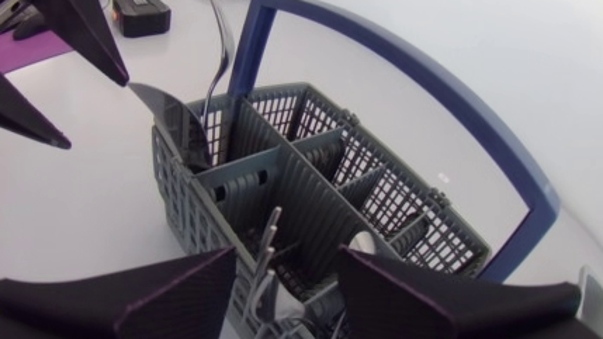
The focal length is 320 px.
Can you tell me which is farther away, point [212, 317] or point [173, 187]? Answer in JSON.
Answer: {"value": "point [173, 187]"}
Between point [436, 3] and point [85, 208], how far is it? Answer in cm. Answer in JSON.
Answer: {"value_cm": 74.0}
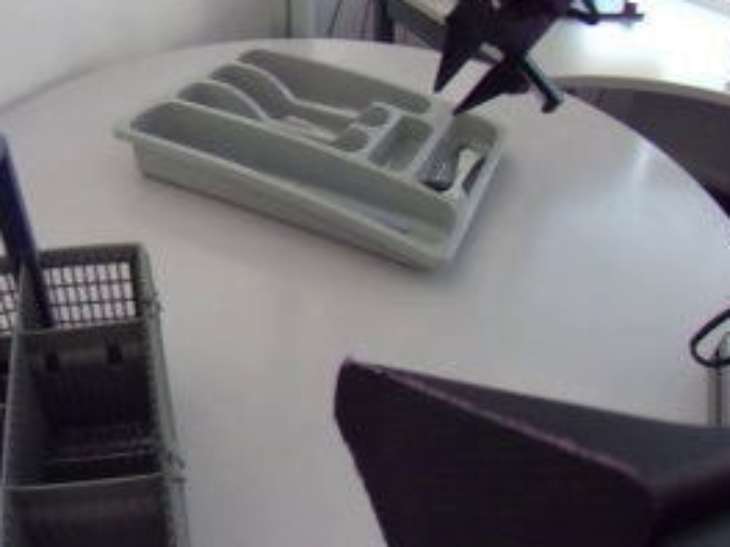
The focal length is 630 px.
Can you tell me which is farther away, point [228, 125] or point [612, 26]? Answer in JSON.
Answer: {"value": "point [612, 26]"}
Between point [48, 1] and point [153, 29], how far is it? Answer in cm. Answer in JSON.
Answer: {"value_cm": 26.2}
